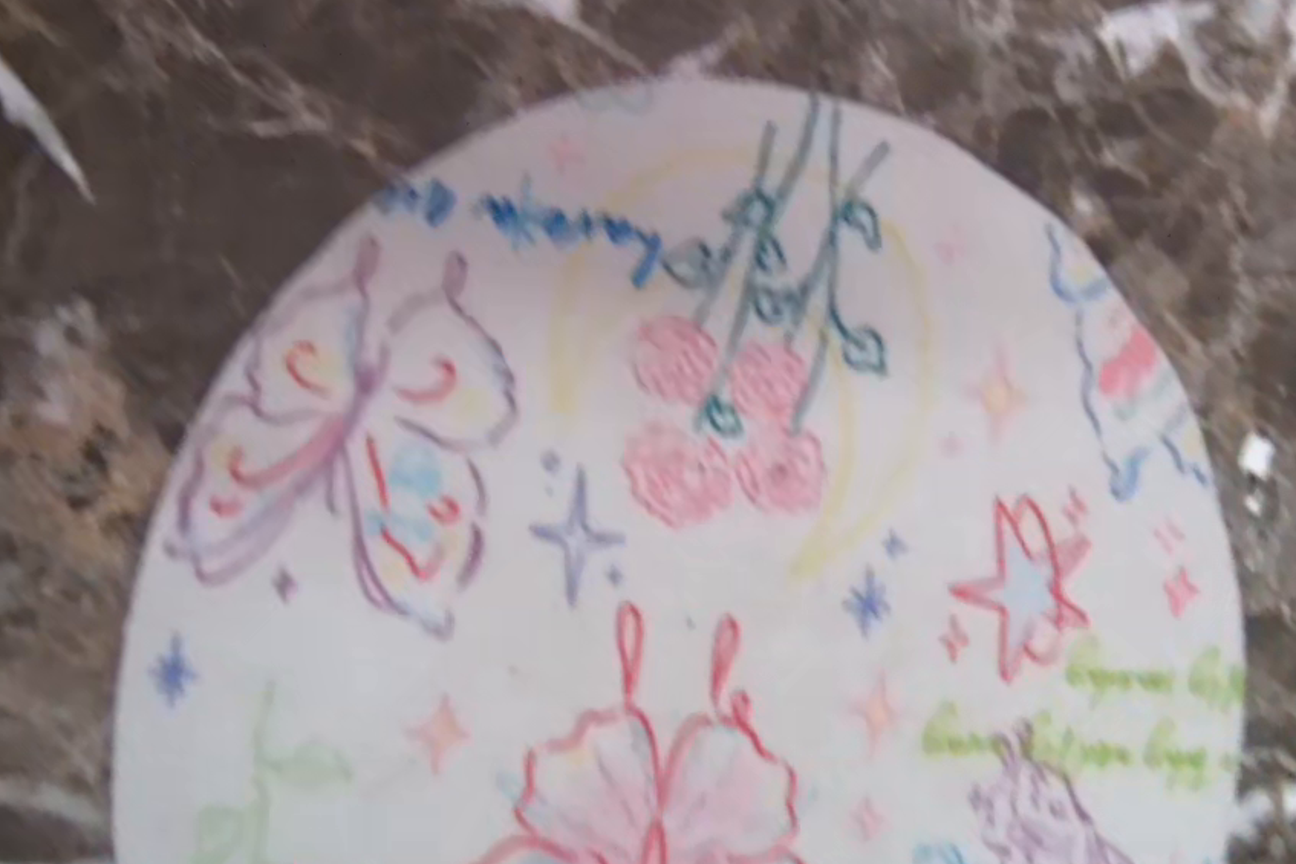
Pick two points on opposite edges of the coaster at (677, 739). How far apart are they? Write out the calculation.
Real size ≈ 17.0 cm
Edges: (122, 665), (1233, 781)
Apparent size = sqrt((1233 - 122)^2 + (781 - 665)^2) = 1117 px
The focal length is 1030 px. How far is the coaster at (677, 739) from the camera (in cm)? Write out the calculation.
Distance = focal length * real size / apparent size = 1030 * 17.0 / 1117 = 15.7 cm
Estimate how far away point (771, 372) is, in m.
0.156
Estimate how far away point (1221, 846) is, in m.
0.172
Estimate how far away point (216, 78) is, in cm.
14.2
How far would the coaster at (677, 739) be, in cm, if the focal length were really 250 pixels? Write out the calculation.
Distance = focal length * real size / apparent size = 250 * 17.0 / 1117 = 3.8 cm
